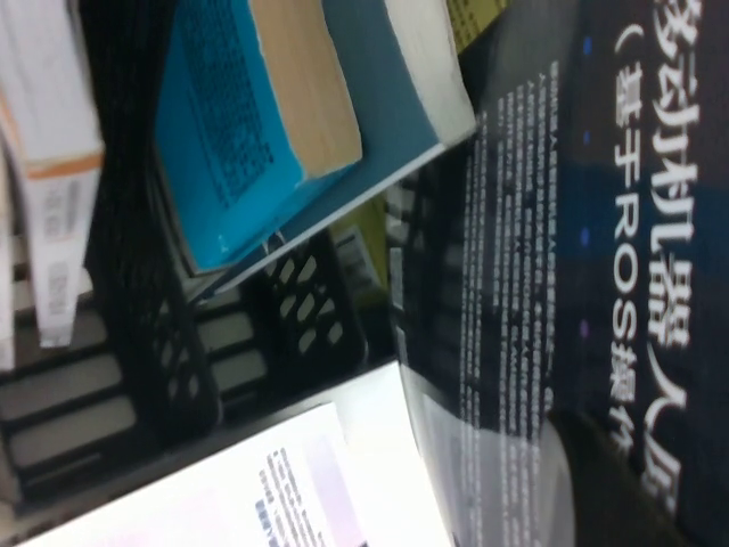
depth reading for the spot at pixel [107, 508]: 33 cm
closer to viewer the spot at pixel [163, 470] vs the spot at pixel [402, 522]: The spot at pixel [163, 470]
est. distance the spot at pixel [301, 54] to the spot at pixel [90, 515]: 25 cm
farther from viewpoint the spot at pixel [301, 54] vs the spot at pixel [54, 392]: The spot at pixel [54, 392]
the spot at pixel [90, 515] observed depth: 32 cm
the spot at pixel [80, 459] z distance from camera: 36 cm
